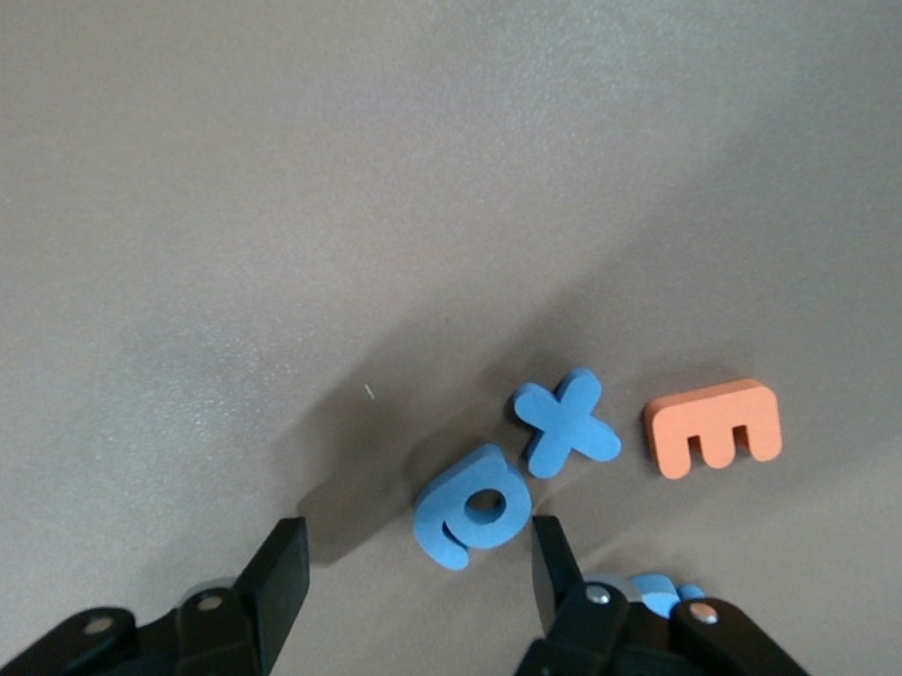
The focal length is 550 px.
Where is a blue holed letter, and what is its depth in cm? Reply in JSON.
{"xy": [448, 527], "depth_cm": 14.4}
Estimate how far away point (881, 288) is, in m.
0.136
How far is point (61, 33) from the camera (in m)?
0.128
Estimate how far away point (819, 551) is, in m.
0.153
